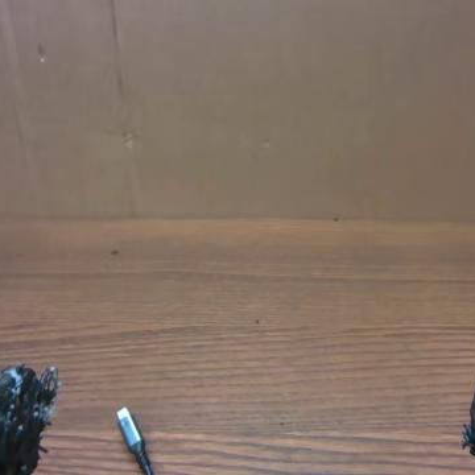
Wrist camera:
silver plug position in the image: [127, 425]
